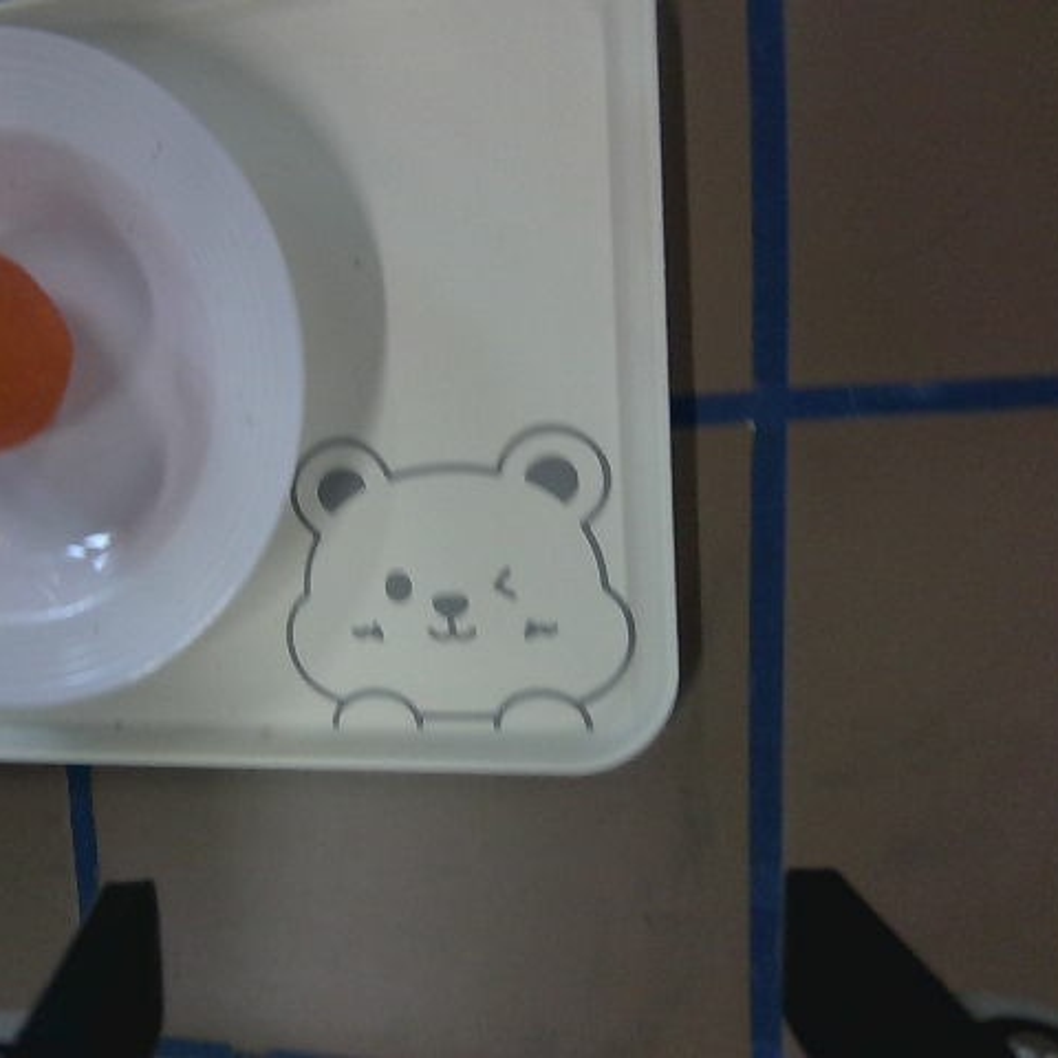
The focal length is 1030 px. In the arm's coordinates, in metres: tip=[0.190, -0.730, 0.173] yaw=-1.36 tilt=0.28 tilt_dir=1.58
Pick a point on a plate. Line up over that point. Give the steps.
Plate: at (230, 329)
Going straight down, the gripper lands at: (574, 675)
Offset right in the image ≈ -0.106 m
Offset up in the image ≈ 0.113 m
Image right, in the arm's axes = (cos(yaw), sin(yaw)) = (cos(-1.36), sin(-1.36)) = (0.209, -0.978)
Image up, in the arm's axes = (-sin(yaw), cos(yaw)) = (0.978, 0.209)
Move = offset right × image right + offset up × image up = -0.106 × (0.209, -0.978) + 0.113 × (0.978, 0.209) = (0.088, 0.127) m
Target = tip + move = (0.190, -0.730) + (0.088, 0.127) = (0.278, -0.603) m
Distance to move = √(0.088² + 0.127²) = 0.155 m
Already lined up (within 0.02 m)? 0.155 ≥ 0.02, so no
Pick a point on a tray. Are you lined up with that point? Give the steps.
Tray: at (494, 265)
Going straight down, the gripper lands at: (574, 675)
Offset right in the image ≈ -0.022 m
Offset up in the image ≈ 0.130 m
Image right, in the arm's axes = (cos(yaw), sin(yaw)) = (cos(-1.36), sin(-1.36)) = (0.209, -0.978)
Image up, in the arm's axes = (-sin(yaw), cos(yaw)) = (0.978, 0.209)
Move = offset right × image right + offset up × image up = -0.022 × (0.209, -0.978) + 0.130 × (0.978, 0.209) = (0.123, 0.049) m
Target = tip + move = (0.190, -0.730) + (0.123, 0.049) = (0.313, -0.681) m
Distance to move = √(0.123² + 0.049²) = 0.132 m
Lined up (within 0.02 m)? 0.132 ≥ 0.02, so no
